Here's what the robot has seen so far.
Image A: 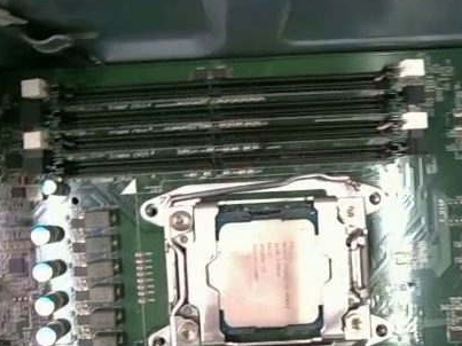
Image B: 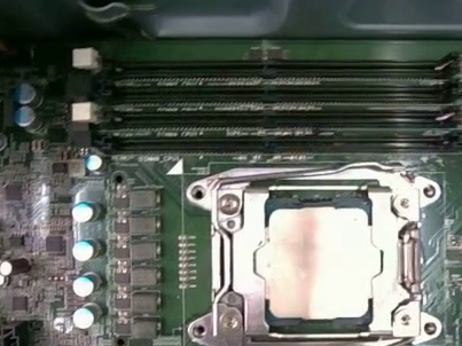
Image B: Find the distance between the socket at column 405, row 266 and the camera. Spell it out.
One hundred seventy-nine millimetres
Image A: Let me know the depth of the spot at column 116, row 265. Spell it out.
One hundred eighty-nine millimetres
